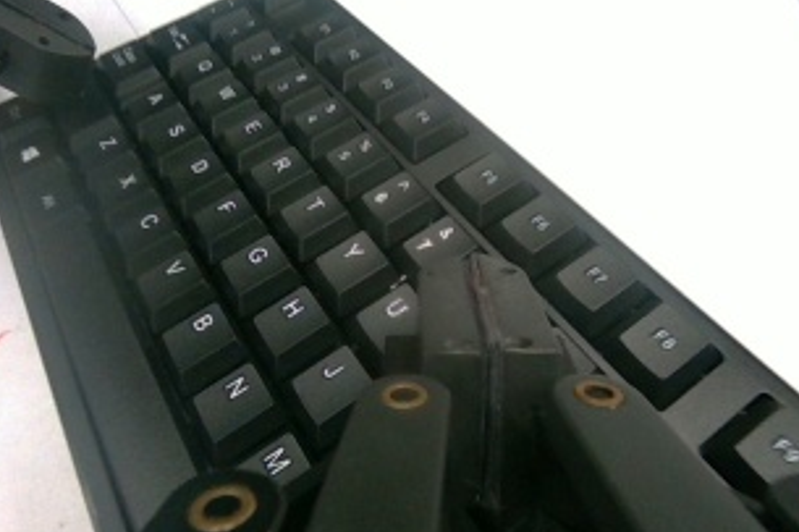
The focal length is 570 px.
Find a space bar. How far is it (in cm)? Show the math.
Position in the image: (140, 446)
Opposite edges: (80, 385), (146, 360)
Span in pixels = √((146 − 80)² + (385 − 360)²) = 71 px
Real span ≈ 1.6 cm
Depth = focal length × real span ÷ span in pixels = 570 × 1.6 ÷ 71 = 12.8 cm
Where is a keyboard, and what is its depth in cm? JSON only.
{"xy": [237, 200], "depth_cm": 14.9}
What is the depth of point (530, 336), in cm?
8.0
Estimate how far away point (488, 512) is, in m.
0.082
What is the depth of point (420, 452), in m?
0.061
